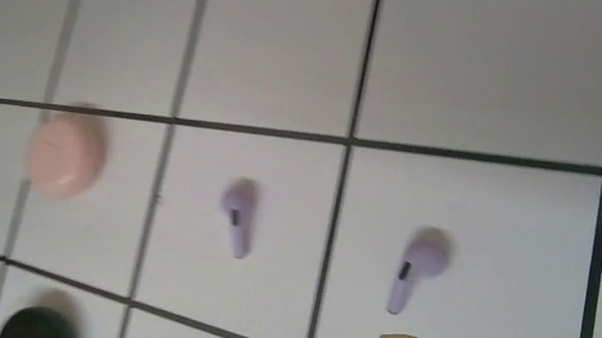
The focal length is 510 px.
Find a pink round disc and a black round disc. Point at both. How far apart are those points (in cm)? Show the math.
Pink round disc: at (64, 161), depth ≈ 28.5 cm
Black round disc: at (39, 332), depth ≈ 27.5 cm
Offset in the image plane ≈ 9.4 cm
Depth offset = 28.5 − 27.5 = 1.0 cm
Straight-line distance = √(offset in the image plane² + depth offset²) = √(9.4² + 1.0²) = 9.5 cm
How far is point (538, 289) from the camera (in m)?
0.19
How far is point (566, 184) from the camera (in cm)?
19.3
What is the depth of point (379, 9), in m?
0.24
